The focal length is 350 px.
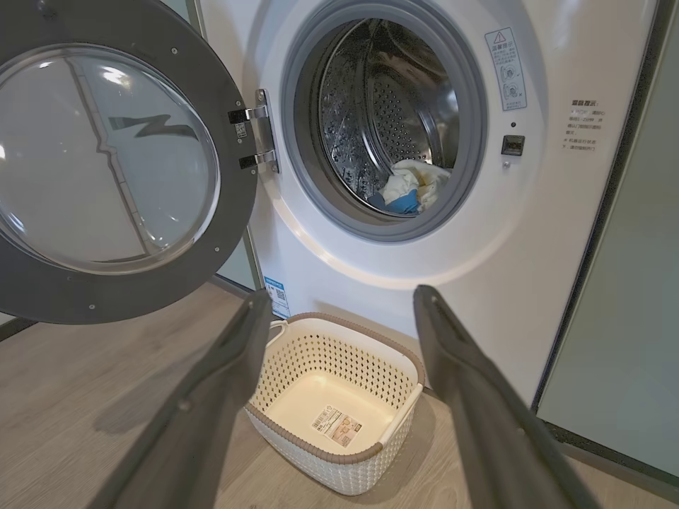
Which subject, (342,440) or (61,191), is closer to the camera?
(61,191)

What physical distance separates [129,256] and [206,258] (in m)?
0.113

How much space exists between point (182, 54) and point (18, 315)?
0.410 metres

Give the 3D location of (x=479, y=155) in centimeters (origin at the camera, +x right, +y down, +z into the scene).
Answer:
(16.7, -11.8, 40.9)

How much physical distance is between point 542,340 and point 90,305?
62.3 cm

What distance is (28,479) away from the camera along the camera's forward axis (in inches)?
22.79

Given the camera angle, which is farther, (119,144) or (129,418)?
(129,418)

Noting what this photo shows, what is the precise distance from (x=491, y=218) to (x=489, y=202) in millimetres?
20

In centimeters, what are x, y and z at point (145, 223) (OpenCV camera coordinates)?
(-28.9, -4.6, 51.3)

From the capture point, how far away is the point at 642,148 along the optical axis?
0.298 m

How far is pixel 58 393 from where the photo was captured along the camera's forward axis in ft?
2.453

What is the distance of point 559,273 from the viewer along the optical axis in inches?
15.54

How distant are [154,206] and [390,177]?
16.44 inches

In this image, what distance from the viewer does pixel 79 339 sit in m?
0.900

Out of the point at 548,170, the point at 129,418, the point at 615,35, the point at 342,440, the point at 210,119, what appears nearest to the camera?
the point at 615,35

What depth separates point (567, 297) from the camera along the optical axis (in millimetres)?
401

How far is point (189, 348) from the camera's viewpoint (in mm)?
829

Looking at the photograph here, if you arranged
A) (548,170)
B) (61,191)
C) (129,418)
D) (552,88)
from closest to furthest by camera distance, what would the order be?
(552,88) < (548,170) < (61,191) < (129,418)

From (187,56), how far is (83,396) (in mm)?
721

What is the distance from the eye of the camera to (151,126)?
48.3cm

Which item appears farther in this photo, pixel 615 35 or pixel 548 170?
pixel 548 170

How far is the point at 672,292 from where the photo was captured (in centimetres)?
33.4

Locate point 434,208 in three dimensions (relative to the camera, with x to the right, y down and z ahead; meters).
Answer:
(0.130, -0.063, 0.475)
